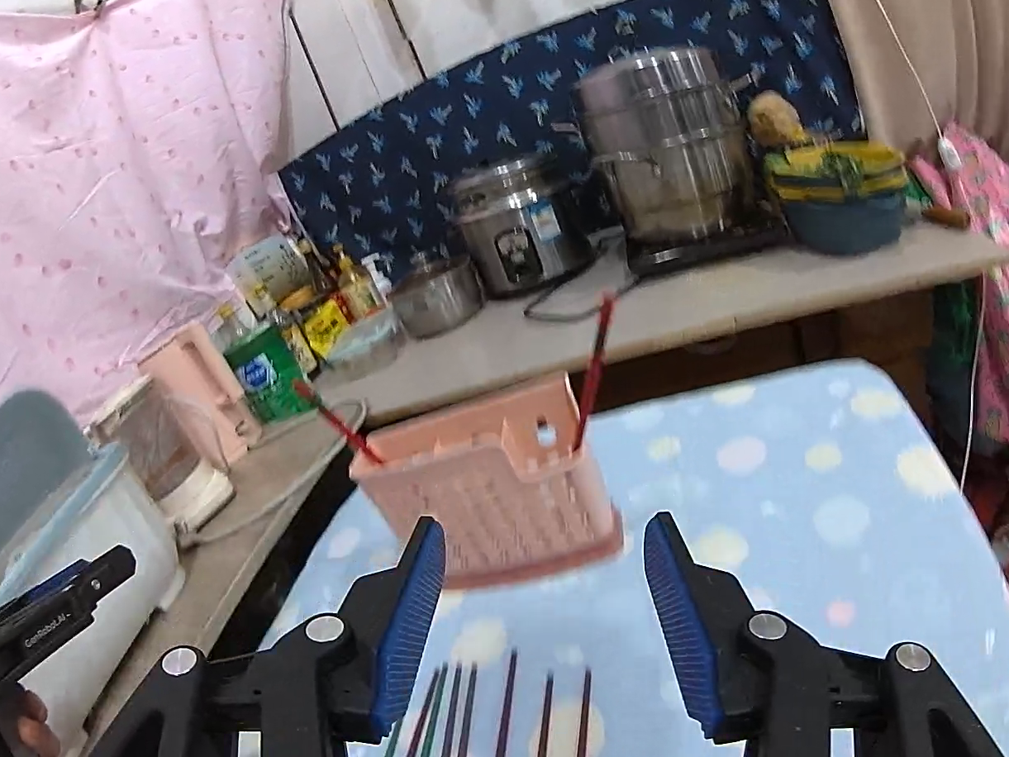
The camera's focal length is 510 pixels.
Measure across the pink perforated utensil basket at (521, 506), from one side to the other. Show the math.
Physical size ≈ 15.7 cm
Opposite edges: (456, 405), (512, 581)
Size in pixels = √((512 - 456)² + (581 - 405)²) = 185 px
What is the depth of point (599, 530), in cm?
40.2
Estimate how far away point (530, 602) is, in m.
0.403
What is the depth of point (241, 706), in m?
0.059
